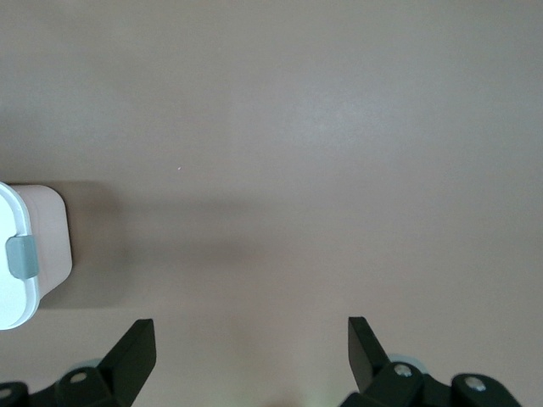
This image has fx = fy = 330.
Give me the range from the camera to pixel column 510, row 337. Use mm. 656
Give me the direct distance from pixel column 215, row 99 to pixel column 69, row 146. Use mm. 287
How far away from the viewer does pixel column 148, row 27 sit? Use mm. 573
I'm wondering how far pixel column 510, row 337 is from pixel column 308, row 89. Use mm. 634
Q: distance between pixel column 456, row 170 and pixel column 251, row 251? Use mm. 412
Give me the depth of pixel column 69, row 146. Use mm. 609
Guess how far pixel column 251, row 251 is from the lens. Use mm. 637
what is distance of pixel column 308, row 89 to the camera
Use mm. 587
